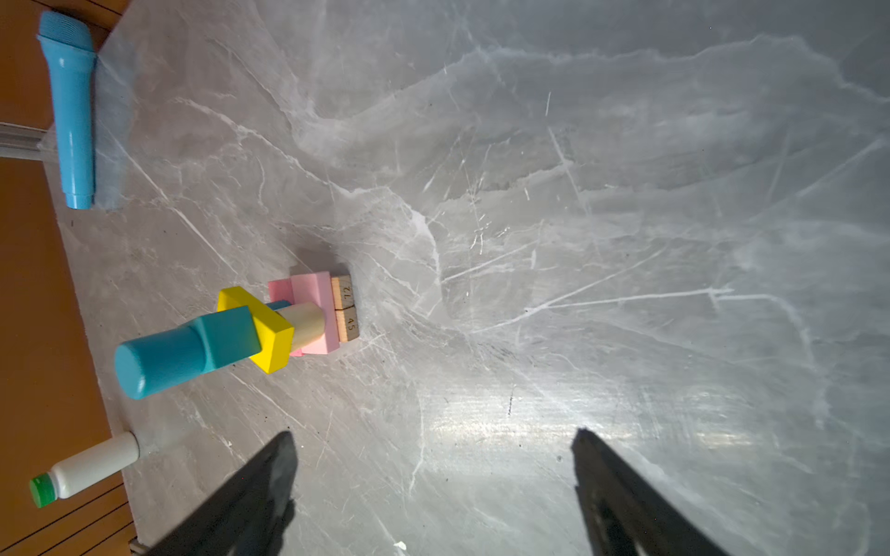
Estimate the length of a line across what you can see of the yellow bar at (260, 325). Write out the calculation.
Actual size ≈ 6.5 cm
Opposite edges: (234, 287), (286, 364)
Apparent size = √((286 − 234)² + (364 − 287)²) = 93 px
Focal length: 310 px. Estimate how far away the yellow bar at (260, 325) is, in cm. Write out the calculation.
Distance = focal length × actual size / apparent size = 310 × 6.5 / 93 = 21.7 cm
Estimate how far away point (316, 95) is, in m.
0.254
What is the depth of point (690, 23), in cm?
14.6
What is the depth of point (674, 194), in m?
0.157
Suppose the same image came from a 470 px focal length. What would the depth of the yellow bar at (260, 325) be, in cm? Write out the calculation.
Distance = focal length × actual size / apparent size = 470 × 6.5 / 93 = 32.8 cm
